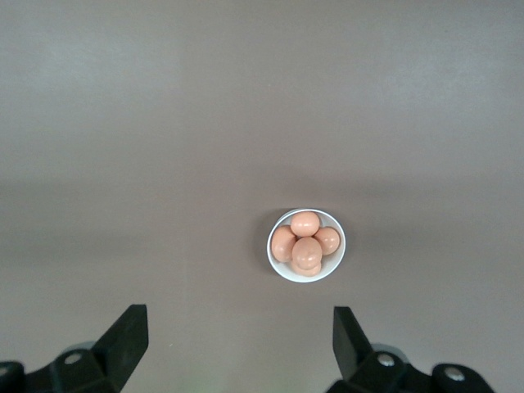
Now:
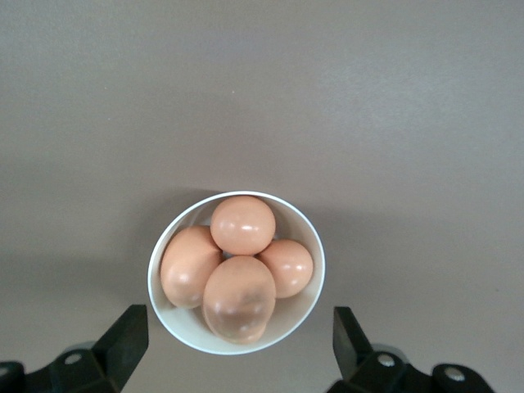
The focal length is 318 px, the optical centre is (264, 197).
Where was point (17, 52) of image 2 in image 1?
[202, 164]
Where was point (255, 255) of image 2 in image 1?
[311, 236]
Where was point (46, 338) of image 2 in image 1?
[222, 283]
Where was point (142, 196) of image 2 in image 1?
[256, 215]
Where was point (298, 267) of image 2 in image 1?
[332, 239]
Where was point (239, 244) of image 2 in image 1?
[303, 232]
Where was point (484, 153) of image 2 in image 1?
[435, 165]
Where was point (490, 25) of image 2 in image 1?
[424, 99]
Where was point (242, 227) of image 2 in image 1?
[304, 224]
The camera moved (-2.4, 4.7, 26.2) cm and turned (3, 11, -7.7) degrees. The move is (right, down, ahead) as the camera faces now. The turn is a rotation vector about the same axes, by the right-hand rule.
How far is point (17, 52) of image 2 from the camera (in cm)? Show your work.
Same point in image 1: (202, 164)
Lens distortion: small
With the camera's turn undone = (202, 164) rotated by (-3, -11, 7.7) degrees = (140, 167)
Parallax in x = 140 − 17 = 123 px
Pixels from centre = 140 − 264 = -124 px
Depth = (focal length × move right − pixels from centre × move ahead) ÷ parallax = (318 × (-2.4) − (-124) × 26.2) ÷ 123 = (-763.2 − (-3248.8)) ÷ 123 = 2485.6 ÷ 123 = 20.2 cm
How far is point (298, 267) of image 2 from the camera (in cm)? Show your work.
Same point in image 1: (332, 239)
Lens distortion: small
With the camera's turn undone = (332, 239) rotated by (-3, -11, 7.7) degrees = (263, 260)
Parallax in x = 263 − 298 = -35 px
Pixels from centre = 263 − 264 = -1 px
Depth = (focal length × move right − pixels from centre × move ahead) ÷ parallax = (318 × (-2.4) − (-1) × 26.2) ÷ (-35) = (-763.2 − (-26.2)) ÷ (-35) = -737 ÷ (-35) = 21.1 cm
